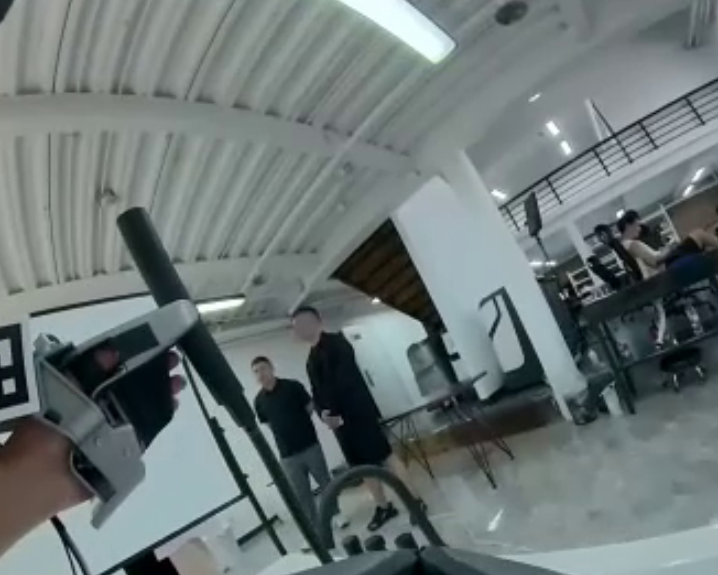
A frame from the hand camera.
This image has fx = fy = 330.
From the camera's point of view, which is nearer: the spot at pixel (558,353) or the spot at pixel (675,439)?
The spot at pixel (675,439) is nearer.
i need the depth for the spot at pixel (289,177)
It's about 3.0m away.
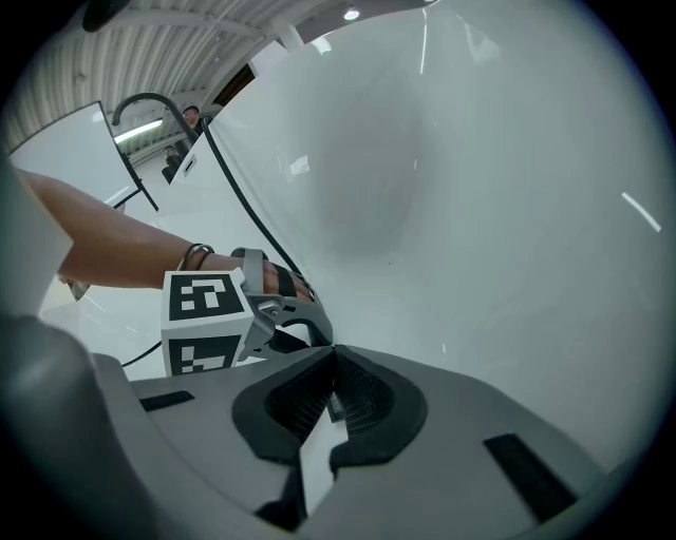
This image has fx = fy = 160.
i need the depth for the spot at pixel (201,161)
It's about 0.4m away.
